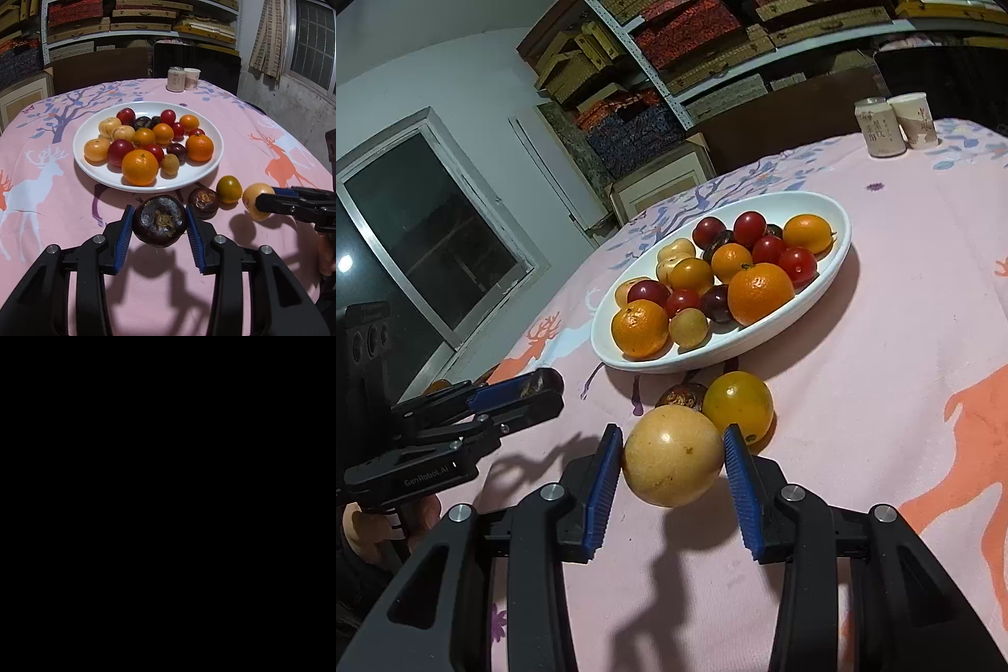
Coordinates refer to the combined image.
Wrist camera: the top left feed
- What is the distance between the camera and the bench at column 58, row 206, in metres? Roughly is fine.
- approximately 0.17 m
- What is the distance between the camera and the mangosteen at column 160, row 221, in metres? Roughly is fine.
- approximately 0.11 m
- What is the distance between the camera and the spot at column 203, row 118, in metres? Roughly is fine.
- approximately 0.32 m
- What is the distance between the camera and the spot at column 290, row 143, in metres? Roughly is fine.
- approximately 0.35 m
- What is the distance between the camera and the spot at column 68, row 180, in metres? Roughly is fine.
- approximately 0.21 m
